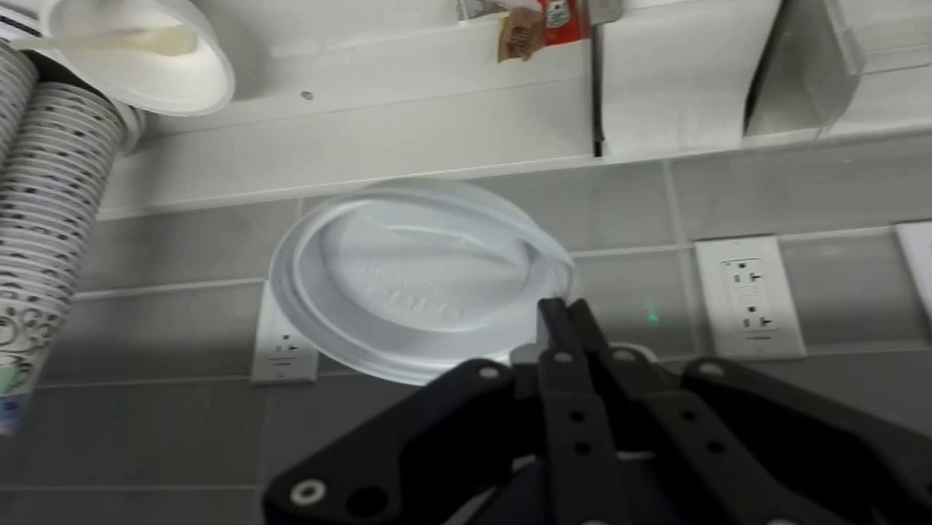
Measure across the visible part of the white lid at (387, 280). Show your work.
Real size ~ 10.4 cm
Endpoints: (268, 274), (578, 290)
Apparent size = sqrt((578 - 268)**2 + (290 - 274)**2) = 310 px
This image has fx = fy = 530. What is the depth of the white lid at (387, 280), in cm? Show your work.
Depth = focal length * real size / apparent size = 530 * 10.4 / 310 = 17.8 cm
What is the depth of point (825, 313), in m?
0.451
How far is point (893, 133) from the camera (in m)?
0.491
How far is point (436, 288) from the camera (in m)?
0.195
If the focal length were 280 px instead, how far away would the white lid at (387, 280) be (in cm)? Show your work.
Depth = focal length * real size / apparent size = 280 * 10.4 / 310 = 9.4 cm
